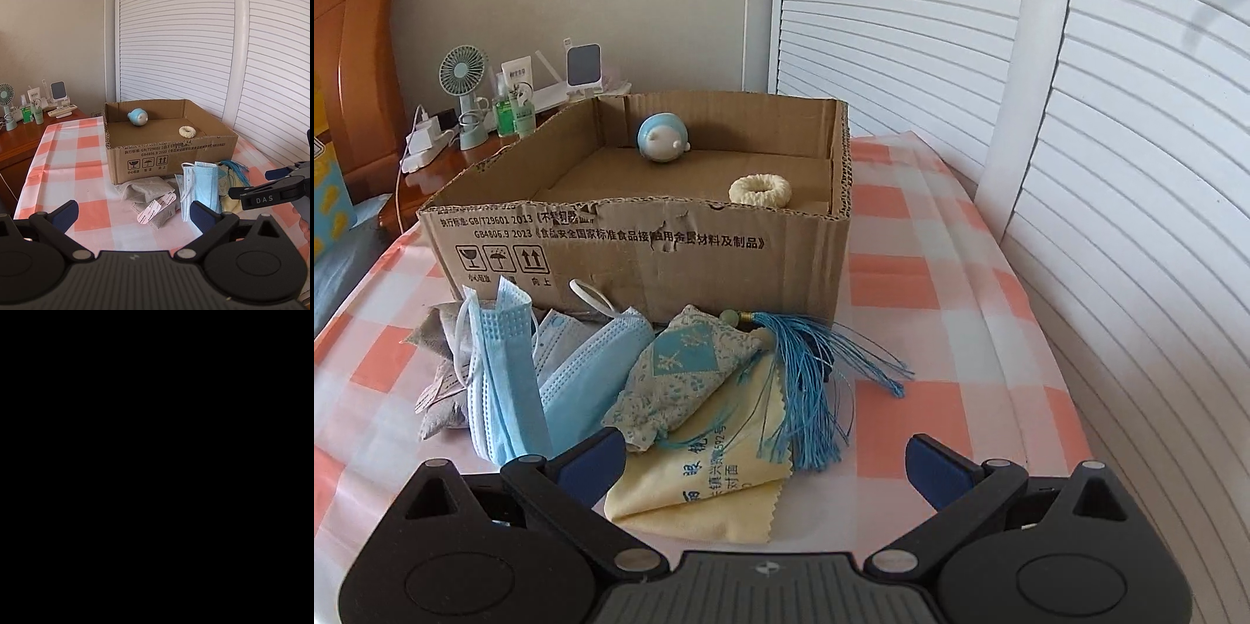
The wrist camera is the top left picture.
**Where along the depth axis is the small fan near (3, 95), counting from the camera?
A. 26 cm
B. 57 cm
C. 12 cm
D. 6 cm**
B

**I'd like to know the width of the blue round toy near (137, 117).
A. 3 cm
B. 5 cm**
B

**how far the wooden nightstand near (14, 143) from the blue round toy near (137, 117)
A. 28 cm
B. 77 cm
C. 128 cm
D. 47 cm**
D

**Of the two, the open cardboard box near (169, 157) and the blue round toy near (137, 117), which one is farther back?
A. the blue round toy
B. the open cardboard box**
A

